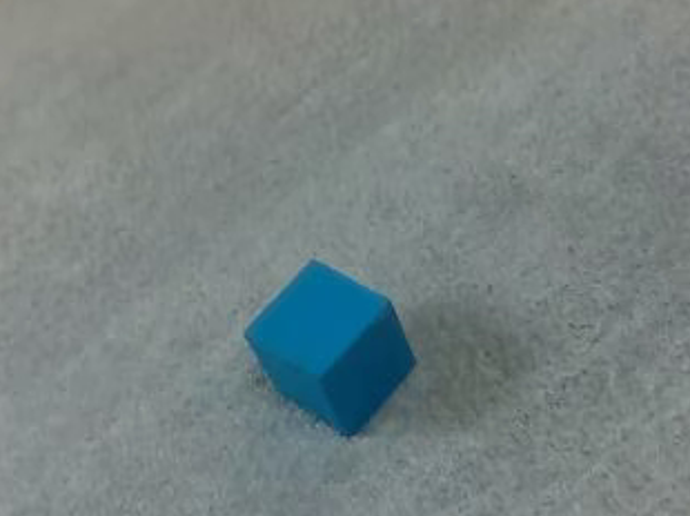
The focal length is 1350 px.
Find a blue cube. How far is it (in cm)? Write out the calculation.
Pixel: (330, 343)
Opposite edges: (276, 296), (388, 392)
Size in pixels = sqrt((388 - 276)^2 + (392 - 296)^2) = 148 px
True size ≈ 5.3 cm
Depth = focal length * true size / size in pixels = 1350 * 5.3 / 148 = 48.3 cm
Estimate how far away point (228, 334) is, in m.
0.538
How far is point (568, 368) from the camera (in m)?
0.496
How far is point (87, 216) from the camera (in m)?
0.591
